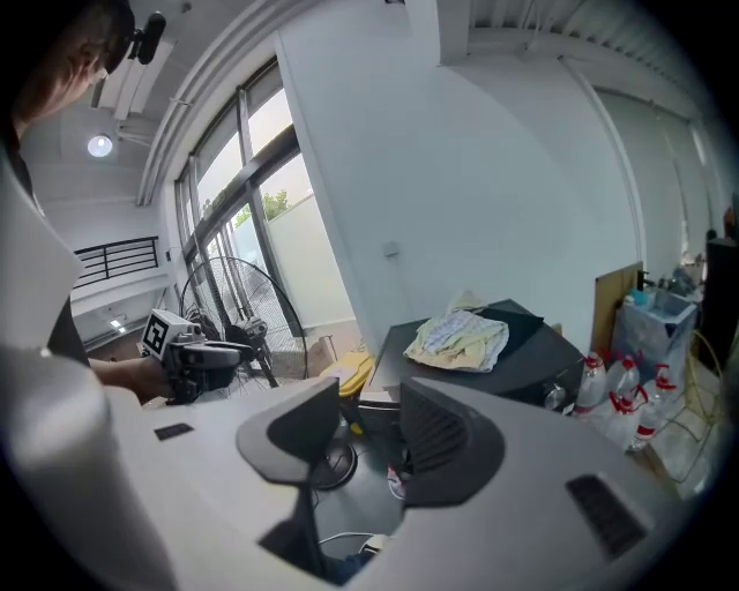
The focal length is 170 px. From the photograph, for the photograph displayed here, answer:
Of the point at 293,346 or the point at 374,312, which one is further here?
the point at 293,346

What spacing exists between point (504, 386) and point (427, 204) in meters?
0.937

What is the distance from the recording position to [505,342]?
428mm

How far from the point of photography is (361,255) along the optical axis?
3.652ft

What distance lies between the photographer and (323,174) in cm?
104.6

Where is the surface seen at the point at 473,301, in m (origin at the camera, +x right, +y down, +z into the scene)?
(0.435, 0.036, 0.659)

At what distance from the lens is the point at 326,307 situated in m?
1.718

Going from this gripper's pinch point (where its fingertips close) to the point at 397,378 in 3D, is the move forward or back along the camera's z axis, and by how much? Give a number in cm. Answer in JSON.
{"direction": "forward", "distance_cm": 37.7}

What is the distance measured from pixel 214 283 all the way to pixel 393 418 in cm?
327.6

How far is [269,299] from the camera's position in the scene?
1.920m

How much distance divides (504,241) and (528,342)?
0.684 meters

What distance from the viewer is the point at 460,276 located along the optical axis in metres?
0.952

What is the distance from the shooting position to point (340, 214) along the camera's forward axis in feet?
3.564

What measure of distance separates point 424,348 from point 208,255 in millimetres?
3423

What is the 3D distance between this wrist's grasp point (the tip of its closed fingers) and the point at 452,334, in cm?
48.8

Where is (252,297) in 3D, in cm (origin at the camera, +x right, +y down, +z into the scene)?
(-153.4, 5.5, 203.6)

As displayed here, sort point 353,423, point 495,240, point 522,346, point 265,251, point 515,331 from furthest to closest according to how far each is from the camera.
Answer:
point 265,251
point 353,423
point 495,240
point 515,331
point 522,346

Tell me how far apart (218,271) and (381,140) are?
2.777 meters

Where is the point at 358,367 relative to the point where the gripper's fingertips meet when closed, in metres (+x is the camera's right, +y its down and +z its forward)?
(-0.066, 0.454, 1.019)

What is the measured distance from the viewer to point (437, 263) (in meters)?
0.978

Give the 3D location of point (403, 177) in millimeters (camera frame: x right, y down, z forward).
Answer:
(202, -683, 904)

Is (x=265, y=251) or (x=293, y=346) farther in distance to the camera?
(x=265, y=251)

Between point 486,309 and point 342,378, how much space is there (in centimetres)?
92.0

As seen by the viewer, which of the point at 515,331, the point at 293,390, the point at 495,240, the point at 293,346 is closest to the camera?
the point at 293,390

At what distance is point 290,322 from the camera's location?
6.203 ft

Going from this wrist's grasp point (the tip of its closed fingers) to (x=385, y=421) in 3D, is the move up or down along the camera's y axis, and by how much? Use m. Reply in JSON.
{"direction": "down", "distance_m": 0.284}

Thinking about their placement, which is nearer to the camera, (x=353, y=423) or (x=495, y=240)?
(x=495, y=240)
